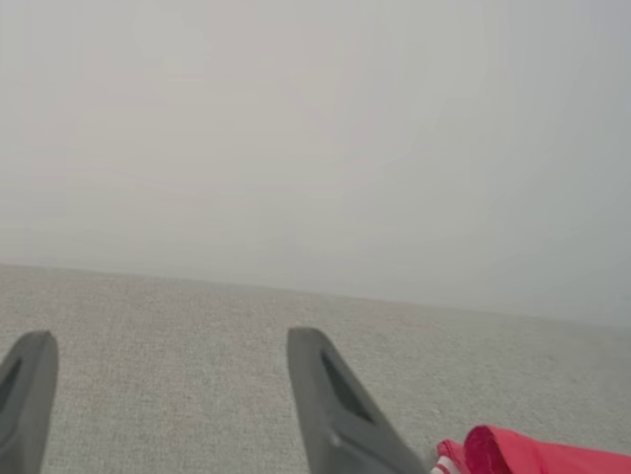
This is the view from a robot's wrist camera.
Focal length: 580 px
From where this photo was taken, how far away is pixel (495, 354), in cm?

Maybe 44.1 cm.

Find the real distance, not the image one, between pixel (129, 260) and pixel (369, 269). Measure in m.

They're about 0.282 m apart.

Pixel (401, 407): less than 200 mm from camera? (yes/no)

No.

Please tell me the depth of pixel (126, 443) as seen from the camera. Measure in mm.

Looks like 287 mm.

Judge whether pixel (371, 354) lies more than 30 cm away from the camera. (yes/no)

Yes.

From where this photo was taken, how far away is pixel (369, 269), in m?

0.718 m, roughly.

